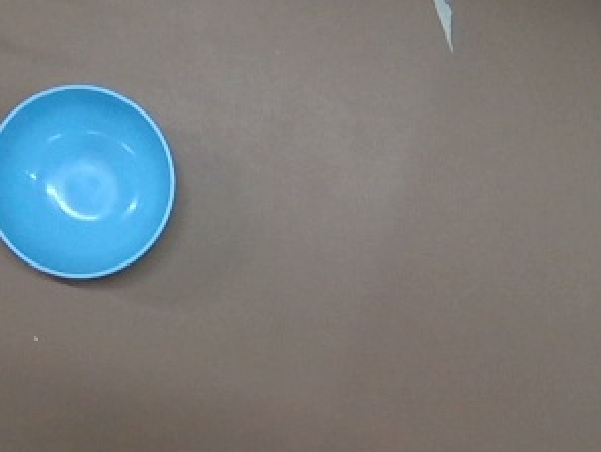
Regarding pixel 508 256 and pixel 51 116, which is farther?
pixel 508 256

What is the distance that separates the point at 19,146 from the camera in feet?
1.800

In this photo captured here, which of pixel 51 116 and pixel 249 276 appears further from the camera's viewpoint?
pixel 249 276

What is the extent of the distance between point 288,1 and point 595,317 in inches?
13.40

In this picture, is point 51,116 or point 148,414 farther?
point 148,414

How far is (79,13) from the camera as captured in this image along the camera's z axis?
59.1 cm

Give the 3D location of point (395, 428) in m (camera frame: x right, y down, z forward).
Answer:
(0.073, 0.159, 0.617)

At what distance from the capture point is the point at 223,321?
0.602m

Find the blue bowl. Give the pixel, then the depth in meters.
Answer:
(79, 181), 0.576 meters

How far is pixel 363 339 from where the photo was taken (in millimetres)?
615

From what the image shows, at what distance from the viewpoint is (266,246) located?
0.607m

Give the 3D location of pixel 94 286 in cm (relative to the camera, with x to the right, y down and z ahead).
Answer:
(-15.9, 4.7, 59.0)

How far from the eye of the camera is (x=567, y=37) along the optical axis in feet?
2.094

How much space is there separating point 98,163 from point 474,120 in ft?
0.945

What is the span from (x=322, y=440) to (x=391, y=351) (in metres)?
0.088

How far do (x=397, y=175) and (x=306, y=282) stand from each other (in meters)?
0.108

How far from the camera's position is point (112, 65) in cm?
59.4

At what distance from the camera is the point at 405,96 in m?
0.622
